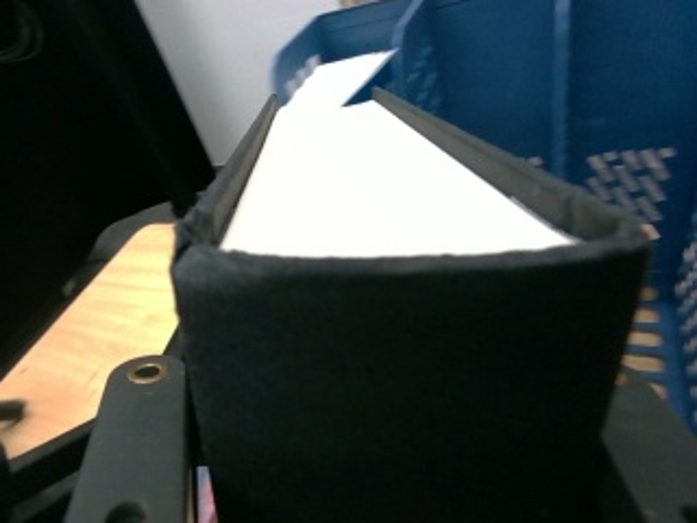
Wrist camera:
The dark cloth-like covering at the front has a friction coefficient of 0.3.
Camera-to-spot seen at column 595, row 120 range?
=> Around 33.7 centimetres
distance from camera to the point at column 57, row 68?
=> Around 146.3 centimetres
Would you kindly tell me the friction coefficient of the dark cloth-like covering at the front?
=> 0.3
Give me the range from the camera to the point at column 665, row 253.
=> Around 38.6 centimetres
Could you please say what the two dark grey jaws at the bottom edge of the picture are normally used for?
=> Gripping objects
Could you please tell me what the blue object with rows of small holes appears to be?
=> A plastic basket or rack
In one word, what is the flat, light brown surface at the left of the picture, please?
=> Table
